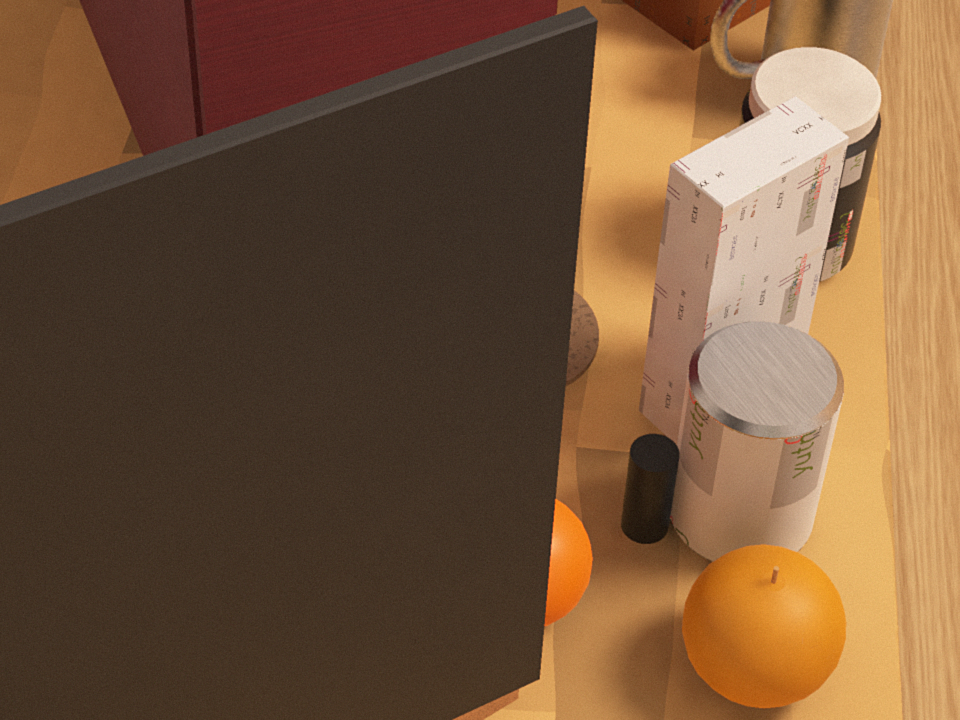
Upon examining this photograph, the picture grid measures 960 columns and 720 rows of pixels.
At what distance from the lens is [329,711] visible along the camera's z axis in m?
0.85

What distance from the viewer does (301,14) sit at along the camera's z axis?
41.05 inches

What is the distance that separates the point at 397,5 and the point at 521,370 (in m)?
0.36

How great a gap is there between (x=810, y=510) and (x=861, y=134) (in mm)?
211

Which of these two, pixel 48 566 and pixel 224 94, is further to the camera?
pixel 224 94

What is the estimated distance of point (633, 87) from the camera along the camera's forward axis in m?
1.33

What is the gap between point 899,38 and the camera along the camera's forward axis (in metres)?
2.71

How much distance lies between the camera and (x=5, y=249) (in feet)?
1.95

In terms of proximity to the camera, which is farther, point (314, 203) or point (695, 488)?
point (695, 488)

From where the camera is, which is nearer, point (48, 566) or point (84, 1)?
point (48, 566)

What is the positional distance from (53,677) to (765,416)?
1.308ft

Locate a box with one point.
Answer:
(739, 242)

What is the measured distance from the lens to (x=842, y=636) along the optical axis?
3.311ft

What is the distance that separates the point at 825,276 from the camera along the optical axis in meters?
1.22

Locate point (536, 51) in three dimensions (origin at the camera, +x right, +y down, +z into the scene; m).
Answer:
(0.017, -0.092, 0.648)

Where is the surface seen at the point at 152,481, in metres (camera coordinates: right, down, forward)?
(-0.104, 0.039, 0.694)

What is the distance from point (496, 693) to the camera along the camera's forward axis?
904mm
